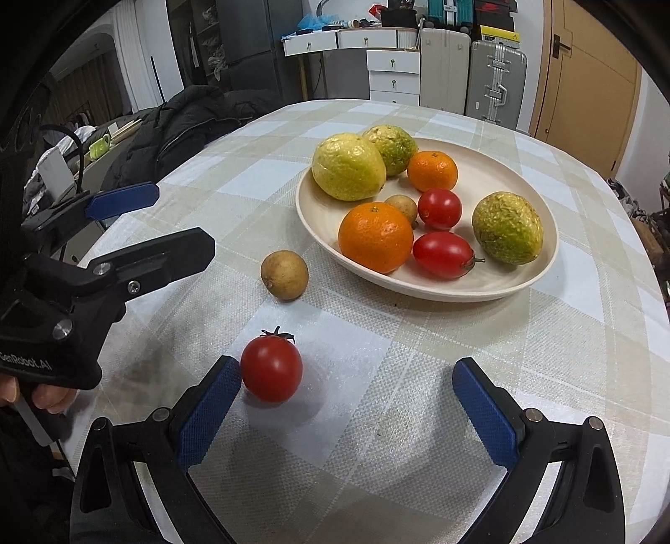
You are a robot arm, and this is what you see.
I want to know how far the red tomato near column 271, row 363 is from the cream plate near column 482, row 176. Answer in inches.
Around 9.6 in.
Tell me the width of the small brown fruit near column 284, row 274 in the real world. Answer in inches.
Probably around 1.0 in.
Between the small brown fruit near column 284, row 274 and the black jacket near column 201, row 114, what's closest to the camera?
The small brown fruit is the nearer one.
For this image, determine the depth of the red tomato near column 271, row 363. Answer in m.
It's about 0.104 m away.
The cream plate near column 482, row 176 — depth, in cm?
It's roughly 21.0 cm from the lens.
